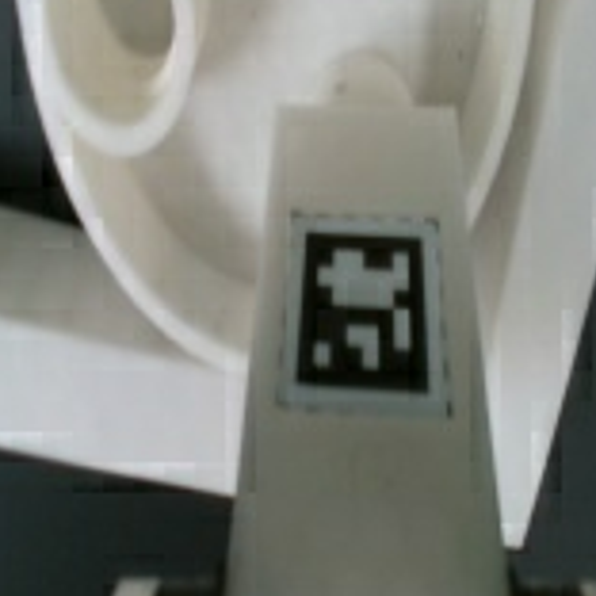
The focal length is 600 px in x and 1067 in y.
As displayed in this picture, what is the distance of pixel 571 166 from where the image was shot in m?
0.12

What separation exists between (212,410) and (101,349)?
26 millimetres

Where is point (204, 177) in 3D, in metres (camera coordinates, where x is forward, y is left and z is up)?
(0.151, 0.023, 0.017)

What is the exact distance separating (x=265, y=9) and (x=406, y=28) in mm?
33

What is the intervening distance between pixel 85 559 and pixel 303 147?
0.427 feet

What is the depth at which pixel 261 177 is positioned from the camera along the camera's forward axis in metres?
0.15

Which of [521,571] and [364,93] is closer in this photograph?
[364,93]

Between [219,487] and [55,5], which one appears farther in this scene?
[219,487]

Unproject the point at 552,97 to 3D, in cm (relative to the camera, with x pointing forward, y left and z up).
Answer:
(12.0, -5.1, 2.3)

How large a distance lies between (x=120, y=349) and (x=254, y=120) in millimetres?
44

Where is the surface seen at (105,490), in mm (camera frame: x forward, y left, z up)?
(185, 58, -33)

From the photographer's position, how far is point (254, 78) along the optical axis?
14.5 cm

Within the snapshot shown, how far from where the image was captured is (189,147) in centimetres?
14.9

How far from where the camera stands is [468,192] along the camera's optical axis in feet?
0.44

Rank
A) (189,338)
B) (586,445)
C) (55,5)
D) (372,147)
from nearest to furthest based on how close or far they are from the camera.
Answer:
(372,147) < (55,5) < (189,338) < (586,445)

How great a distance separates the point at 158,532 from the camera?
19.0 cm

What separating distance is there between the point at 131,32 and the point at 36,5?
0.090 ft

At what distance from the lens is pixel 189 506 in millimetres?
187

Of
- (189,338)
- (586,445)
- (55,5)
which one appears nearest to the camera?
(55,5)

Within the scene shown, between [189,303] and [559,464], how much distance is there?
0.12 m

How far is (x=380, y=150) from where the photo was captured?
0.323 ft

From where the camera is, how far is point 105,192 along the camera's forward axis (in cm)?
13.5
